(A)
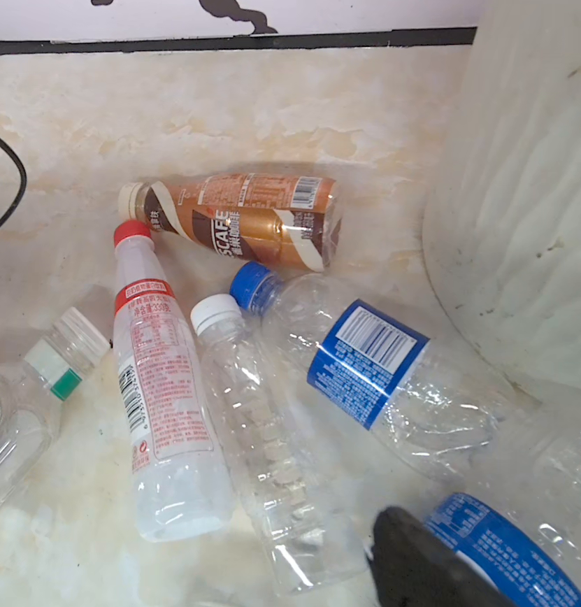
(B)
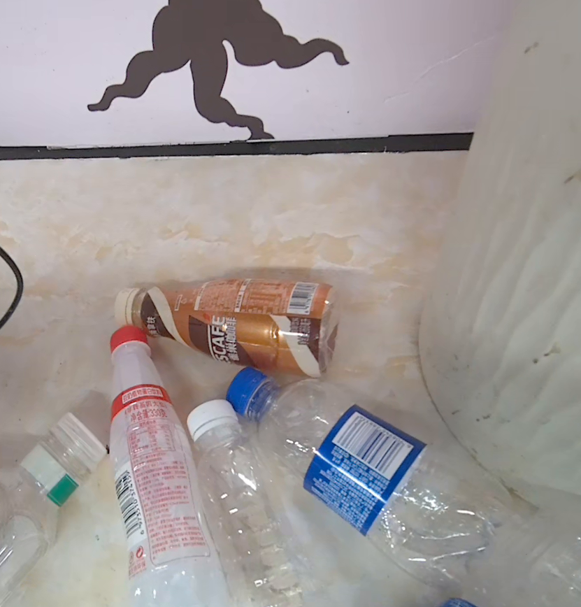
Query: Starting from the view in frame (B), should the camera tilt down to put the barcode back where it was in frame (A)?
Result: yes
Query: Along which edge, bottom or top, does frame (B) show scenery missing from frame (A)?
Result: top
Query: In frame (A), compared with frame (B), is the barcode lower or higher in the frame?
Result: higher
